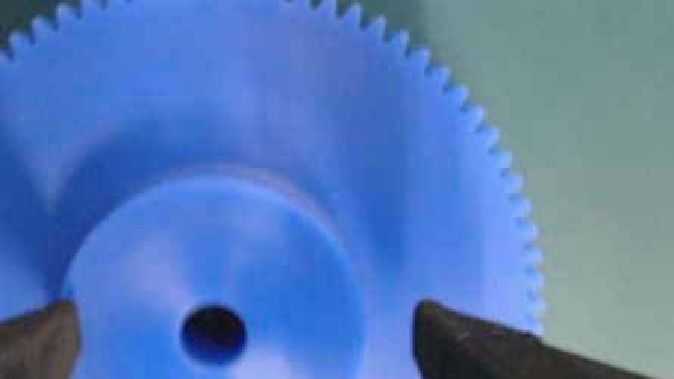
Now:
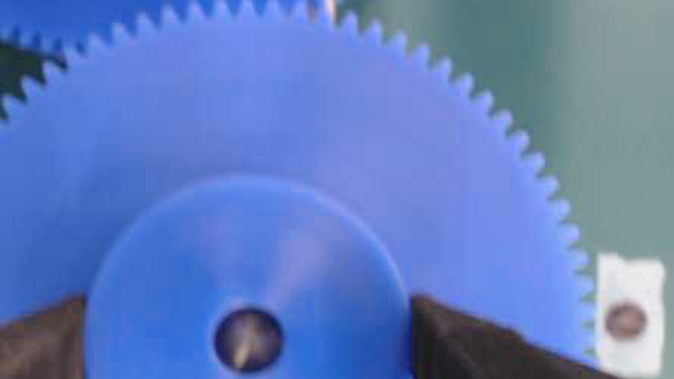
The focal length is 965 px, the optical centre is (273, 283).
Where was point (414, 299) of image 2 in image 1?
moved
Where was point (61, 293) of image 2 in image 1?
moved
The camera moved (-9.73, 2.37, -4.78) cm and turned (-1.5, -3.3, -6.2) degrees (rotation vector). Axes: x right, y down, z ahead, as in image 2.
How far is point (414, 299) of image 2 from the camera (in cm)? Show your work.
Same point in image 1: it moved, so can't triangulate
Depth ≈ 16.3 cm
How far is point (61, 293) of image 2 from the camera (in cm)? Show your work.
Same point in image 1: it moved, so can't triangulate
Depth ≈ 15.9 cm
